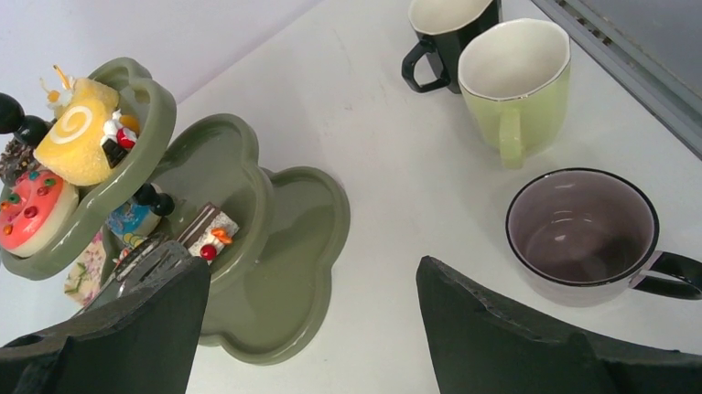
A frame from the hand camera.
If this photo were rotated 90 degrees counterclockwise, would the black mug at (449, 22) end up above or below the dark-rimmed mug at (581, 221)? Below.
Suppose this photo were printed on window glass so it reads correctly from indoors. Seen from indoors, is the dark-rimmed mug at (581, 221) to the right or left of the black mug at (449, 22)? Right.
